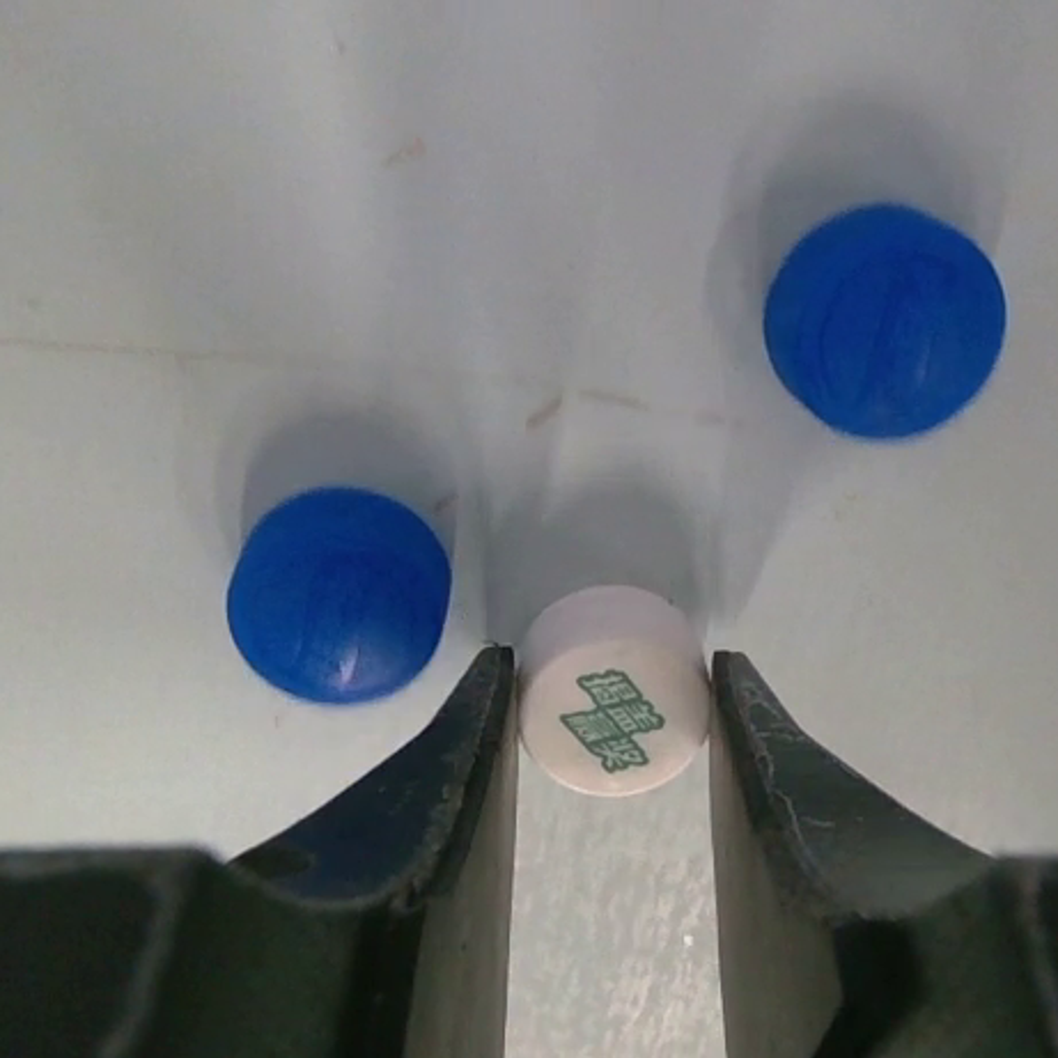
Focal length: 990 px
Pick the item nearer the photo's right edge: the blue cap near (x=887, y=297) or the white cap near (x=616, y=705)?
the blue cap
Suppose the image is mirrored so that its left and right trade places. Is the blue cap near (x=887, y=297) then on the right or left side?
left
